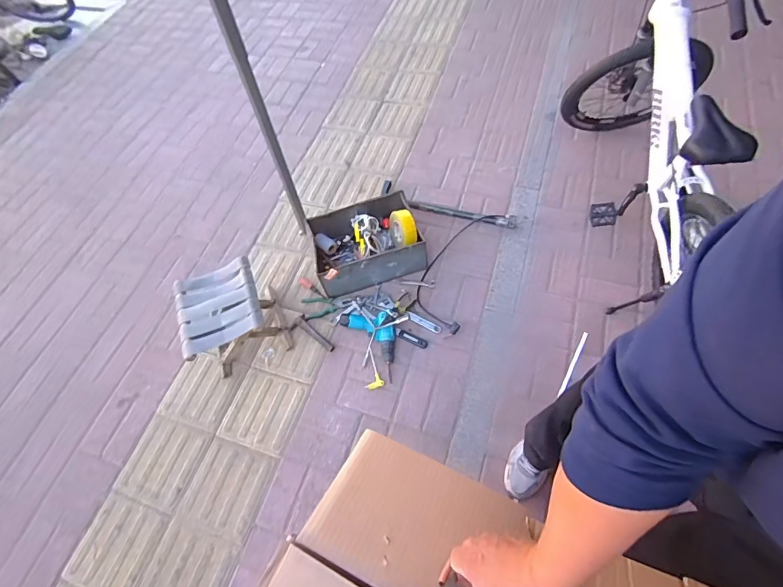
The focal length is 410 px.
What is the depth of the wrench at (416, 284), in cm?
158.1
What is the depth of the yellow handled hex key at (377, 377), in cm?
142.3
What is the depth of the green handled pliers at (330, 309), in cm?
155.3
